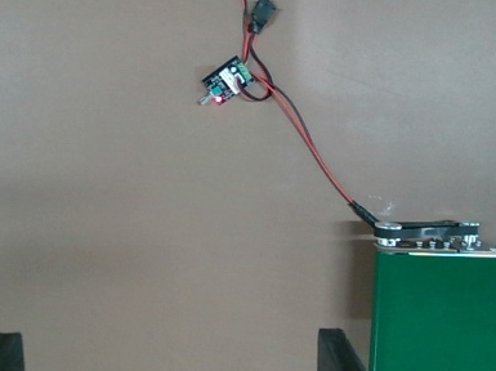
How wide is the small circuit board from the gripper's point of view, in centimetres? 3.6 cm
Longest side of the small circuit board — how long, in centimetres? 6.5 cm
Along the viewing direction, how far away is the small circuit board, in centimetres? 56.2 cm
